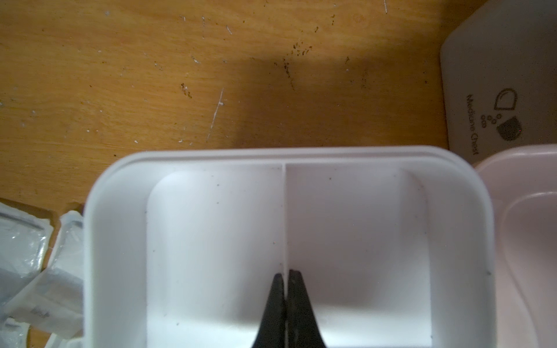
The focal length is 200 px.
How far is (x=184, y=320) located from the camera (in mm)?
109

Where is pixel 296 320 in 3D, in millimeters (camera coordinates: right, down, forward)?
(5, 47, 66)

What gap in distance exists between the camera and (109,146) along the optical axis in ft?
0.733

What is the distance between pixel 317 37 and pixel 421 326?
0.852ft

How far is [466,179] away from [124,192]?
15.3 centimetres

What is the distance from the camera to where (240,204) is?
108mm

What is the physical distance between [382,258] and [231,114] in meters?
0.196

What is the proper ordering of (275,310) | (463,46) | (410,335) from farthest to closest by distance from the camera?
(463,46)
(410,335)
(275,310)

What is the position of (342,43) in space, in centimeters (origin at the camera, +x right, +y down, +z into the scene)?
(7.1, -14.2, 22.9)

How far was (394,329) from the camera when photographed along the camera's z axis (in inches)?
4.20

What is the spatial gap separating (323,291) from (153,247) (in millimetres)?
96

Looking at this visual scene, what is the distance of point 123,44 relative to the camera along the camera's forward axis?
0.226 meters

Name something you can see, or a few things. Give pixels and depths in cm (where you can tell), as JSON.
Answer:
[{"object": "white tray", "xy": [271, 154]}, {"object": "dark logo", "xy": [499, 100], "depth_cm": 16.5}]

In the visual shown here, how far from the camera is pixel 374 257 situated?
0.354ft

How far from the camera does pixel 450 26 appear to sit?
0.230 meters

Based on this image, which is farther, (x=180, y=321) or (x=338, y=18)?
(x=338, y=18)

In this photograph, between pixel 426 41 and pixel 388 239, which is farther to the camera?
pixel 426 41

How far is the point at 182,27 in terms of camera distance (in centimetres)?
22.7
